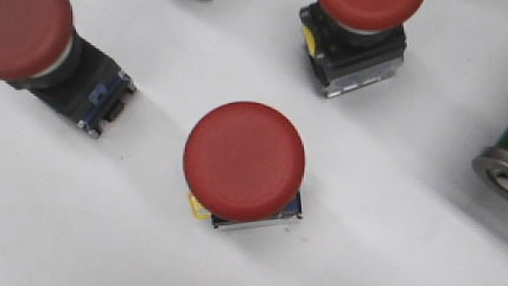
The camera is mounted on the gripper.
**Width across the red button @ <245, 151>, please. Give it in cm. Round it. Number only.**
4

